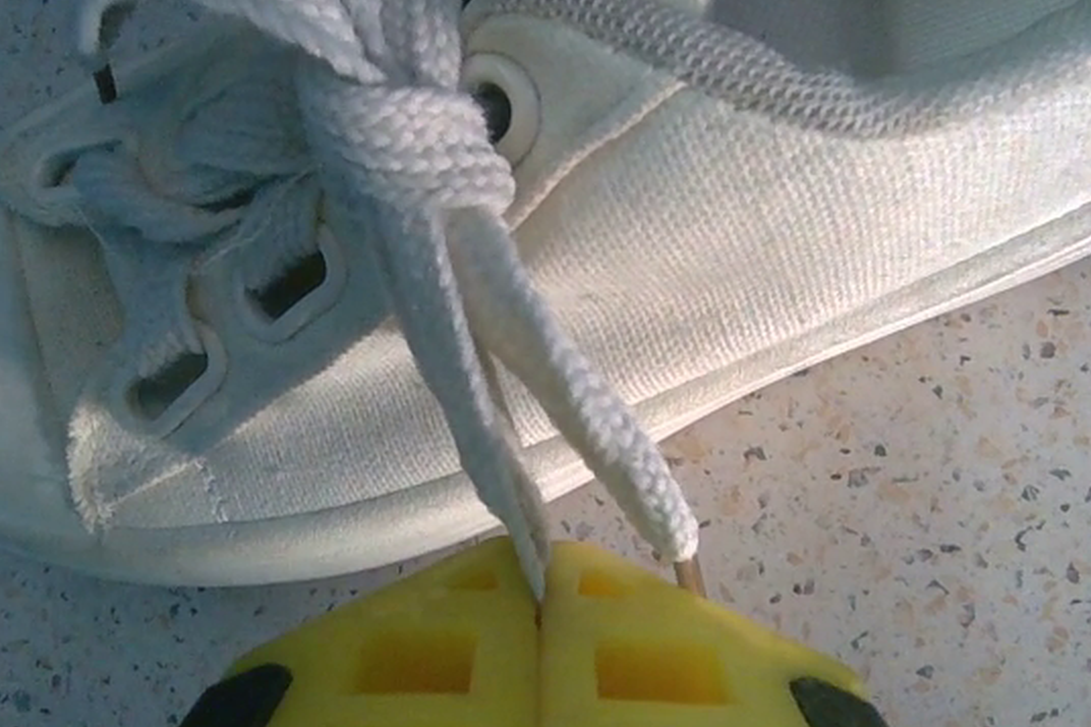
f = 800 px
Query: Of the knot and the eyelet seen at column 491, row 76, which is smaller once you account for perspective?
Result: eyelet
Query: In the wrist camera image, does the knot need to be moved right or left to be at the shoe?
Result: right
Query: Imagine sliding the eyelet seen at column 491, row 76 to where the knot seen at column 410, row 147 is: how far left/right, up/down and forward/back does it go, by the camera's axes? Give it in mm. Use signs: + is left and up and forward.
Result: (7, -7, -2)
